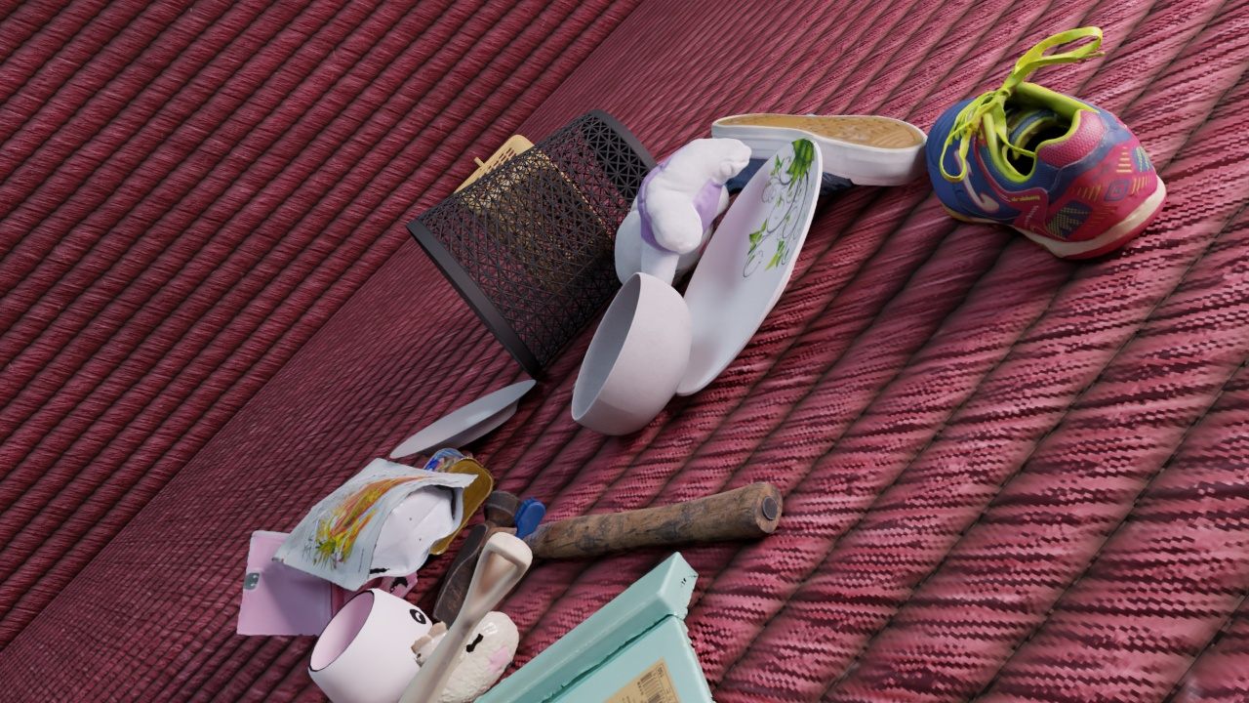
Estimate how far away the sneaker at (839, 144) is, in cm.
79.2
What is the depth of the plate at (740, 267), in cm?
73.0
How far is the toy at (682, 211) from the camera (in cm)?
84.2
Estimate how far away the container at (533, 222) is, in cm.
117.8
